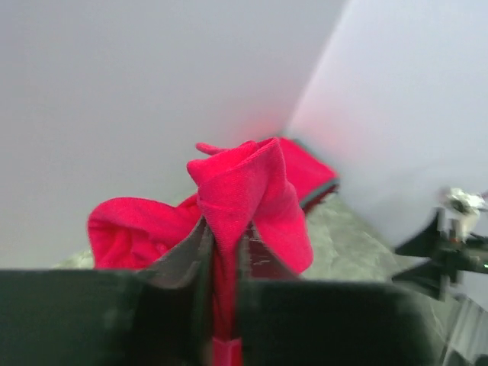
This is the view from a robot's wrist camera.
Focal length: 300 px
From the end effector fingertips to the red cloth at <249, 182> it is 0.037 m.
